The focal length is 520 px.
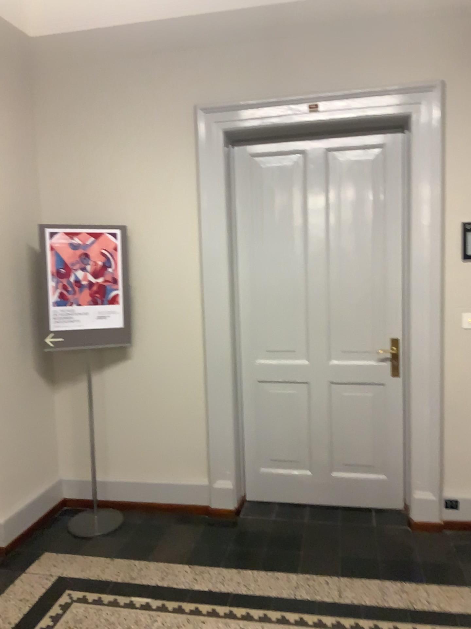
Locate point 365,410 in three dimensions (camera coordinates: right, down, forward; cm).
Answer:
(81, 64, 325)

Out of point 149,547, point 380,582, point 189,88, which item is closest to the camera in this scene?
point 380,582

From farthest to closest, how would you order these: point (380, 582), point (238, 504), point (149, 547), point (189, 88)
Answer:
point (238, 504) → point (189, 88) → point (149, 547) → point (380, 582)

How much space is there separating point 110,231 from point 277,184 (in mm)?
1056

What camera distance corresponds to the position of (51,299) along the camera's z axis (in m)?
3.08

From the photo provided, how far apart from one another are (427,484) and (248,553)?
1.12m

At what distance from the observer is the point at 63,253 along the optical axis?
10.0 feet

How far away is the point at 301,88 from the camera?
117 inches

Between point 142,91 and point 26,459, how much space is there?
91.6 inches

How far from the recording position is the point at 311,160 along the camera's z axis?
10.4 ft

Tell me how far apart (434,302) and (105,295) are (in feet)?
6.22

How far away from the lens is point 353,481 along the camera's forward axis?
10.8ft

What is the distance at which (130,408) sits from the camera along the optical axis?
3.38m

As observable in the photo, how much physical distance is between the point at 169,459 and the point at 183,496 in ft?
0.80

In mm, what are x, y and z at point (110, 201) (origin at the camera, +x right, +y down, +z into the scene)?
(-776, -663, 3277)

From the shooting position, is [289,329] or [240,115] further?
[289,329]

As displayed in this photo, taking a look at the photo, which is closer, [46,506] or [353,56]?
[353,56]

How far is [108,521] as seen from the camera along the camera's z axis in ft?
10.4

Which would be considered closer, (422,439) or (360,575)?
(360,575)

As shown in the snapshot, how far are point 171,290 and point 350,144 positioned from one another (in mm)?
1386

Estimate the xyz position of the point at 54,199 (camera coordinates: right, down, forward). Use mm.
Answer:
(-1152, -692, 3344)

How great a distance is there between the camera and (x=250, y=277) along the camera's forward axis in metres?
3.32

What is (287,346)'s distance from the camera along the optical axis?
10.9 ft
